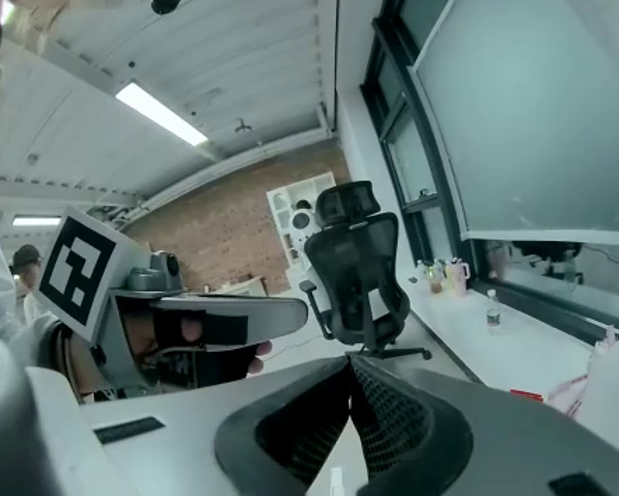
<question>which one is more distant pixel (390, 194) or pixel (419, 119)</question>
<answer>Pixel (390, 194)</answer>
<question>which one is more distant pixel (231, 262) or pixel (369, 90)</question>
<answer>Pixel (231, 262)</answer>
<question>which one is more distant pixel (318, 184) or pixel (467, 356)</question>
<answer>Pixel (318, 184)</answer>
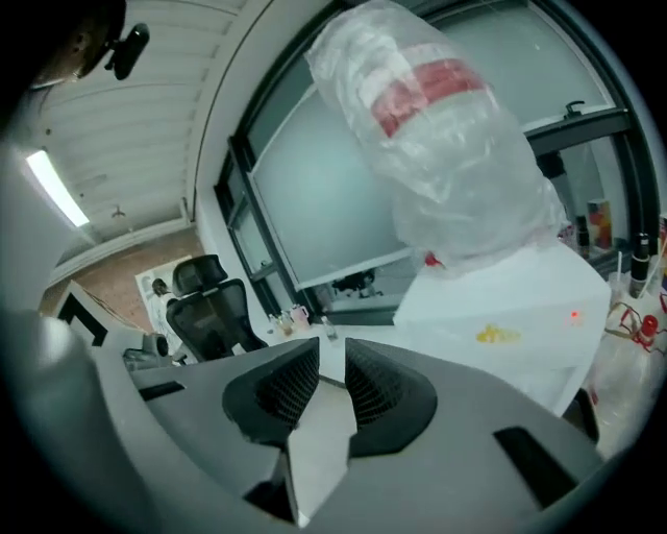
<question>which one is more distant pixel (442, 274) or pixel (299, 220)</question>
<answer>Pixel (299, 220)</answer>
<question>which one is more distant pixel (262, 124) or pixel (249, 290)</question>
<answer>Pixel (249, 290)</answer>
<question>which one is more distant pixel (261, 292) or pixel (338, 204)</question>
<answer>Pixel (261, 292)</answer>
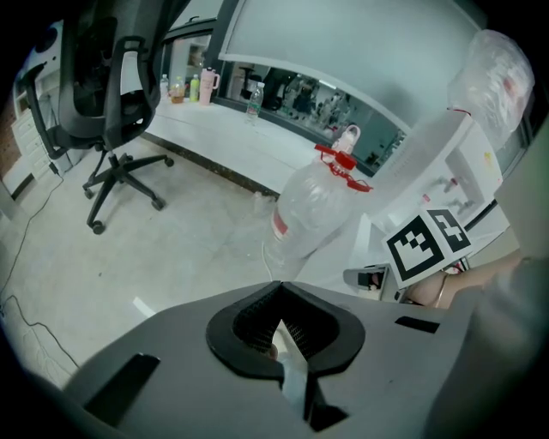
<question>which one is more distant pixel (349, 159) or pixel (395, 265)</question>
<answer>Pixel (349, 159)</answer>
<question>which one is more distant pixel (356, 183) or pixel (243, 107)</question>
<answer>Pixel (243, 107)</answer>
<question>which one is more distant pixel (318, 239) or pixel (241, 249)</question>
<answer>Pixel (241, 249)</answer>
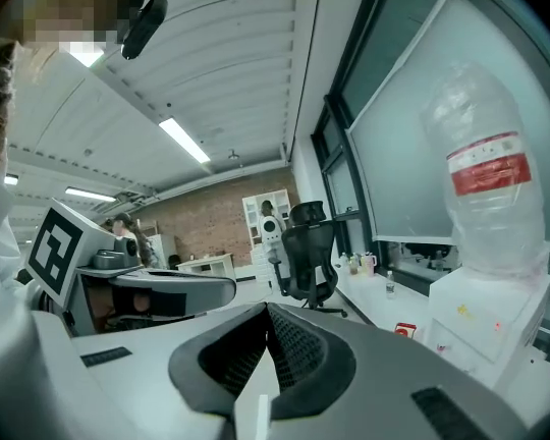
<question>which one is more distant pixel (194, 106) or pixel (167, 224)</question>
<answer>Pixel (167, 224)</answer>
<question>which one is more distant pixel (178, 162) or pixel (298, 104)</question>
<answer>Pixel (178, 162)</answer>
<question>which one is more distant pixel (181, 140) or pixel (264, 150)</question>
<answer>Pixel (264, 150)</answer>
